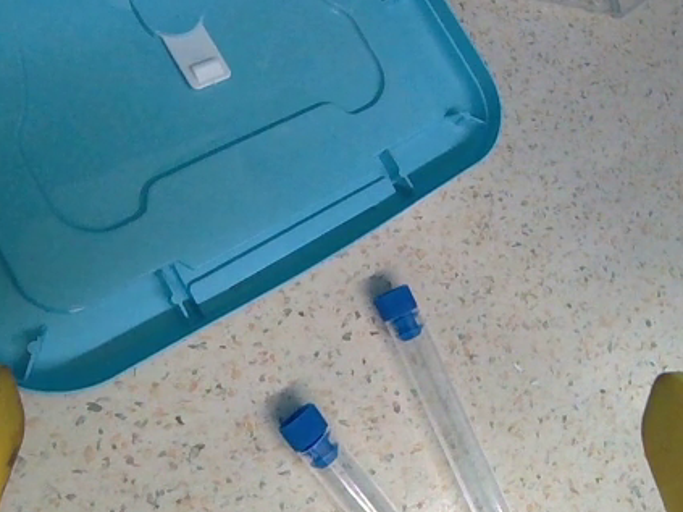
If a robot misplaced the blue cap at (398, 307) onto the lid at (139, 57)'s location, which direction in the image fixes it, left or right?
Right

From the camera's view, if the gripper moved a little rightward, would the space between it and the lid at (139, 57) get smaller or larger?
Larger

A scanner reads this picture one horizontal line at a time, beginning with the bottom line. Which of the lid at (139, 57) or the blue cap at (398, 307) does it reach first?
The blue cap

